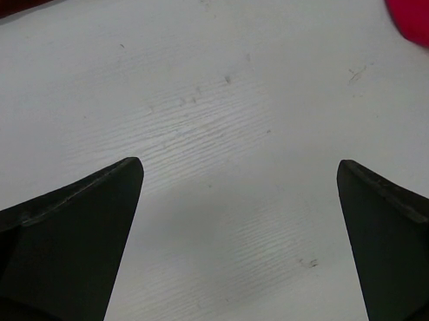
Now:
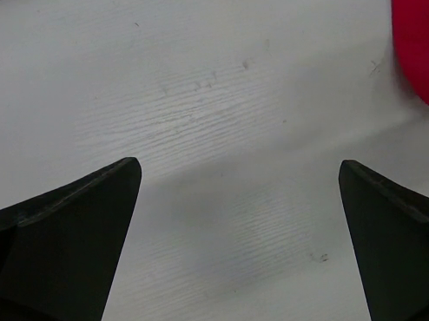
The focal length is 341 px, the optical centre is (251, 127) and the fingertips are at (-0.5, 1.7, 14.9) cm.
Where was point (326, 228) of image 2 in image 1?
[314, 233]
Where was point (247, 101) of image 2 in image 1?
[231, 114]
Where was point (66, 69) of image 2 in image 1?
[55, 91]
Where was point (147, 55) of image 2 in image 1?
[133, 75]
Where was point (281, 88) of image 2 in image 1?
[264, 100]
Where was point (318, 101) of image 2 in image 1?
[301, 111]
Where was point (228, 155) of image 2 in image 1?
[215, 167]
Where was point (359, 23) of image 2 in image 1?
[336, 34]
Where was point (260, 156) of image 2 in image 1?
[247, 166]
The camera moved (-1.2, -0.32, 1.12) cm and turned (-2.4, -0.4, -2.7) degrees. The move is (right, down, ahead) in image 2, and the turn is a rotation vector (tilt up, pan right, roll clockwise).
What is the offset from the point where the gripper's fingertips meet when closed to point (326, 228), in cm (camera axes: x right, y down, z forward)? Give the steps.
In image 1: (314, 233)
Lens distortion: small
With the camera's turn undone = (314, 233) rotated by (2.4, 0.4, 2.7) degrees = (311, 221)
Shift in x = 311 - 326 = -15 px
Pixels from centre = 311 - 251 = 60 px
Depth = (focal length × move right - pixels from centre × move ahead) / shift = (341 × (-1.2) - 60 × 1.12) / (-15) = (-409.2 - 67.2) / (-15) = -476.4 / (-15) = 31.8 cm
Right of the camera = (x - centre x) × depth / focal length = (326 - 251) × 31.8 / 341 = 7.0 cm
Down from the camera = (y - centre y) × depth / focal length = (228 - 127) × 31.8 / 341 = 9.4 cm
Offset = (right, down, depth) - fingertips = (7.0, 9.4, 31.8) - (-0.5, 1.7, 14.9) = (7.5, 7.7, 16.9) cm
Between the fingers? no
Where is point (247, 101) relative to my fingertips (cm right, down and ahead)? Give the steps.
In image 1: (231, 114)
Lens distortion: small
With the camera's turn undone = (231, 114) rotated by (2.4, 0.4, 2.7) degrees = (234, 99)
Shift in x = 234 - 247 = -13 px
Pixels from centre = 234 - 251 = -17 px
Depth = (focal length × move right - pixels from centre × move ahead) / shift = (341 × (-1.2) - (-17) × 1.12) / (-13) = (-409.2 - (-19.04)) / (-13) = -390.16 / (-13) = 30.0 cm
Right of the camera = (x - centre x) × depth / focal length = (247 - 251) × 30.0 / 341 = -0.4 cm
Down from the camera = (y - centre y) × depth / focal length = (101 - 127) × 30.0 / 341 = -2.3 cm
Offset = (right, down, depth) - fingertips = (-0.4, -2.3, 30.0) - (-0.5, 1.7, 14.9) = (0.1, -4.0, 15.1) cm
Between the fingers? no
